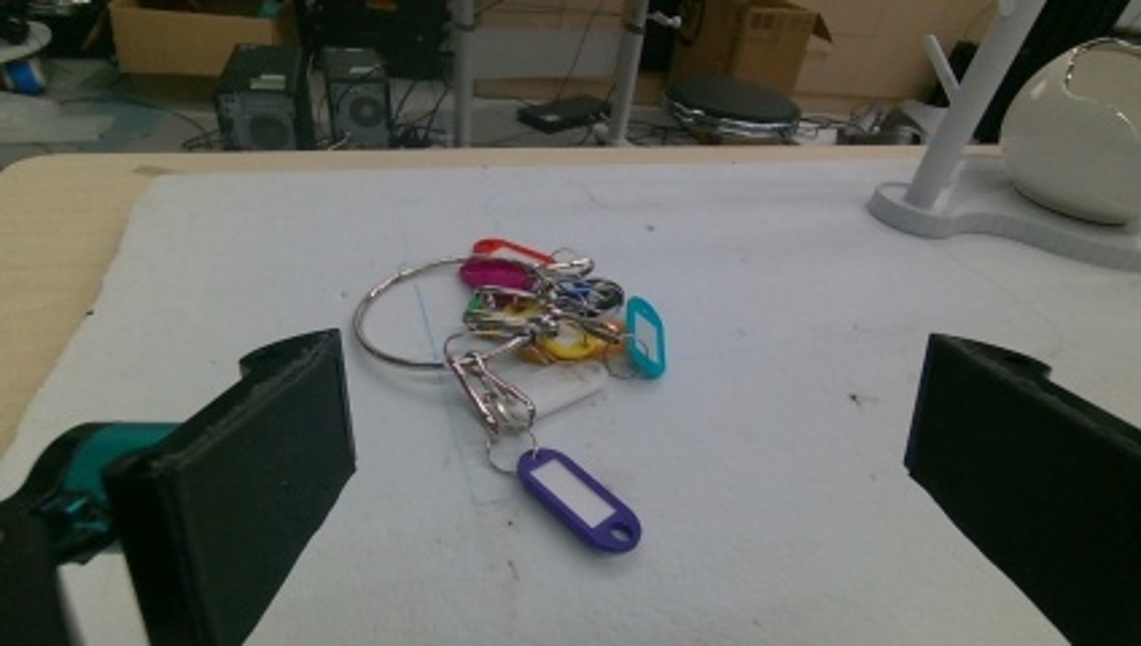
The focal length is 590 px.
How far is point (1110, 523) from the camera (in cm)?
6.1
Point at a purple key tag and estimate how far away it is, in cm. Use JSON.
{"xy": [577, 499], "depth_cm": 19.3}
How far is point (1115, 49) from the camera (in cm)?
40.9
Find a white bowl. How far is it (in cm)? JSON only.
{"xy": [1072, 125], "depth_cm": 38.7}
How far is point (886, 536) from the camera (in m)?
0.199
